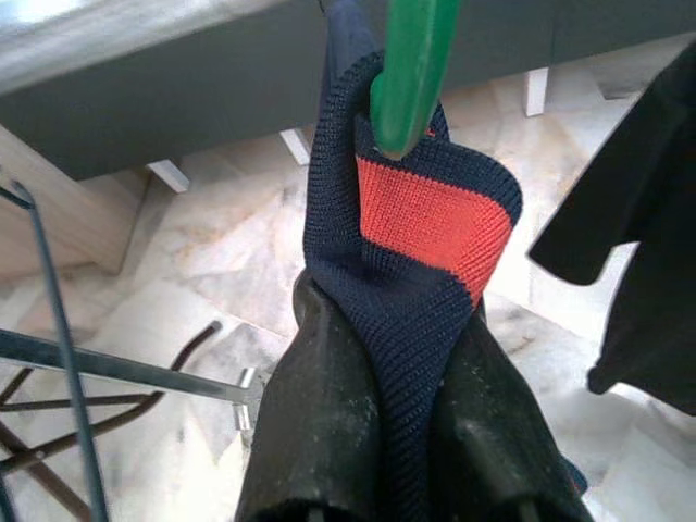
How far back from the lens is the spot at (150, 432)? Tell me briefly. The z-distance from the camera to the spot at (150, 432) is 912 mm.
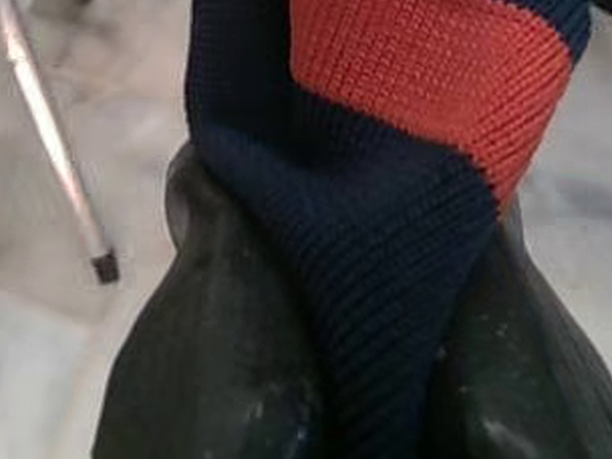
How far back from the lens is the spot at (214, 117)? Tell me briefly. The z-distance from the camera to the spot at (214, 117) is 84 mm.
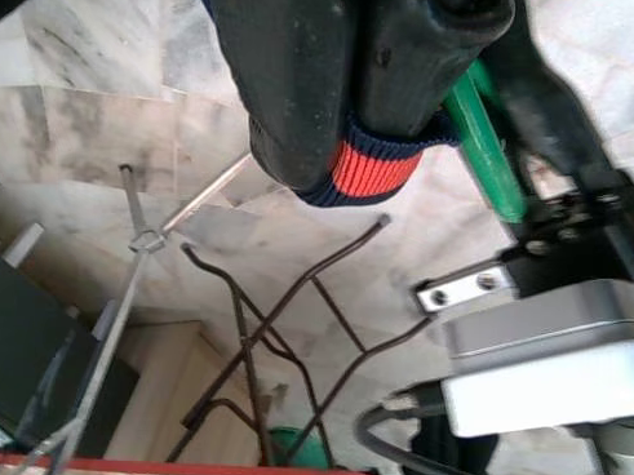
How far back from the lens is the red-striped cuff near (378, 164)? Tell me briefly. The z-distance from the camera to the red-striped cuff near (378, 164) is 76 mm.
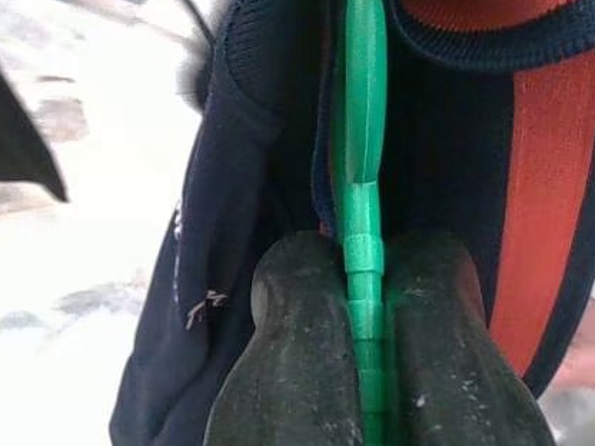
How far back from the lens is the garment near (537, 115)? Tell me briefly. The z-distance from the camera to the garment near (537, 115) is 85 mm.
